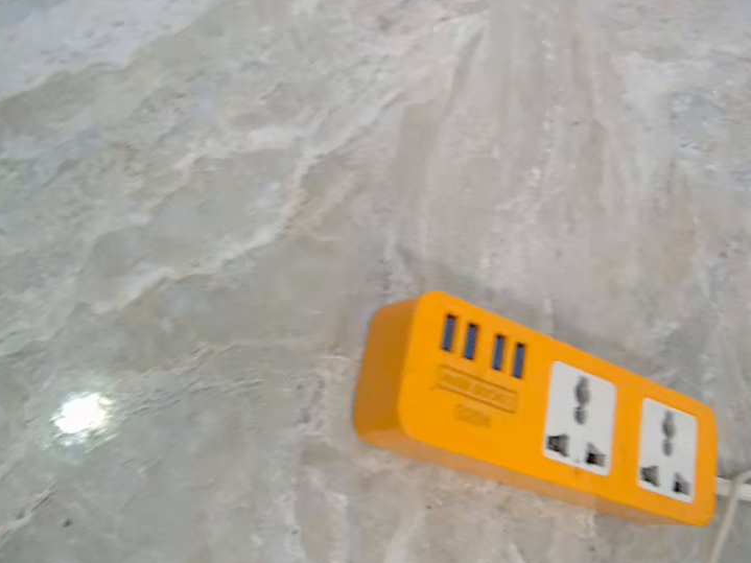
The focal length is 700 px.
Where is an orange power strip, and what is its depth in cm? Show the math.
Pixel: (484, 398)
Edge pixels: (522, 487), (564, 344)
Span in pixels = √((564 - 522)² + (487 - 344)²) = 149 px
True span ≈ 5.2 cm
Depth = focal length × true span / span in pixels = 700 × 5.2 / 149 = 24.4 cm
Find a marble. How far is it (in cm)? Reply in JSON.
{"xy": [212, 2], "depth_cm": 24.8}
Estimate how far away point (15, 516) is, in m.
0.189
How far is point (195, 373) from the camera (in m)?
0.222
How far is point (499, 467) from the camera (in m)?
0.245
